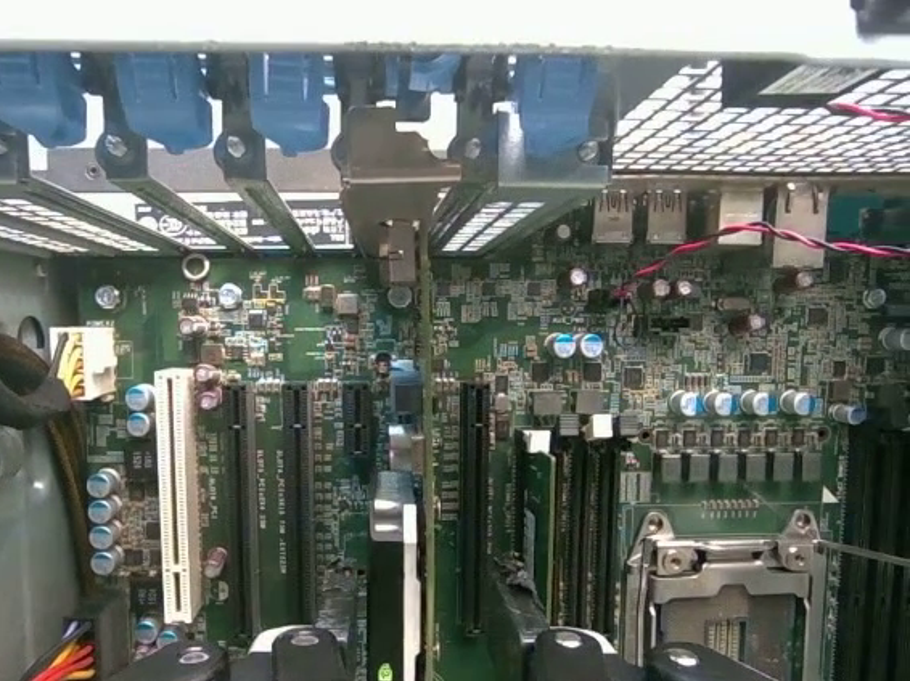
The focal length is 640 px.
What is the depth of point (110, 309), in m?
0.216
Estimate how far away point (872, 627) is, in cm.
23.6
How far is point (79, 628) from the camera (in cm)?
20.1
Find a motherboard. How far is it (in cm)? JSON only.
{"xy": [629, 461], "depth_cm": 22.8}
